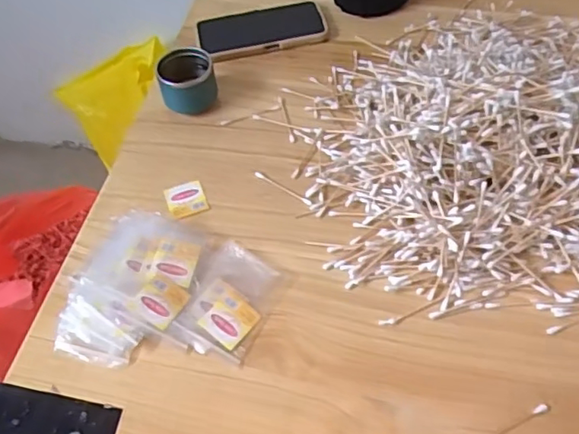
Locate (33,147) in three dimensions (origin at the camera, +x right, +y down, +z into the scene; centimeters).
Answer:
(-69.0, -18.6, 151.8)

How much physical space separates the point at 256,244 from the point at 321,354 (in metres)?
0.12

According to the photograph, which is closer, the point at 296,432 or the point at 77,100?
the point at 296,432

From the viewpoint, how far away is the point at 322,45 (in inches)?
28.59

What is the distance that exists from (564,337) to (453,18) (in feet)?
1.43

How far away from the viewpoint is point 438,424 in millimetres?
448

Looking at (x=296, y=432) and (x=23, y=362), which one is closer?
(x=296, y=432)

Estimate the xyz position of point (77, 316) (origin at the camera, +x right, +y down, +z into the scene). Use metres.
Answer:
(-0.187, 0.088, 0.498)

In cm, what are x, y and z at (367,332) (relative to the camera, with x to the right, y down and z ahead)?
(6.6, 9.9, 49.4)

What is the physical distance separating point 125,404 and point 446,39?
21.49 inches

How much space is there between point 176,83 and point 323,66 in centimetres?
18.5

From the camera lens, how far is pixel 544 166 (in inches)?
21.20

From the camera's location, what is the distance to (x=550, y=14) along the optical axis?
760 mm

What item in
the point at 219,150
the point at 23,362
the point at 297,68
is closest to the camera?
the point at 23,362

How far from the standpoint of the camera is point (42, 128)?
1521 mm

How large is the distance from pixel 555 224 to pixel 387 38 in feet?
1.08

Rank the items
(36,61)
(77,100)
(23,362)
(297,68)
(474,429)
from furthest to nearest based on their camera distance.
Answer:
(36,61)
(77,100)
(297,68)
(23,362)
(474,429)

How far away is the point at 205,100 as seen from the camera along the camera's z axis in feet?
2.16

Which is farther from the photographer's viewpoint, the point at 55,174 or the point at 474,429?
the point at 55,174

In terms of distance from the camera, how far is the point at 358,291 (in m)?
0.52

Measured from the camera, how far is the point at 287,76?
0.69 meters

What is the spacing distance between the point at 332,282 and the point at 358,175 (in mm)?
117

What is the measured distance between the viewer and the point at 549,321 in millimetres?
496
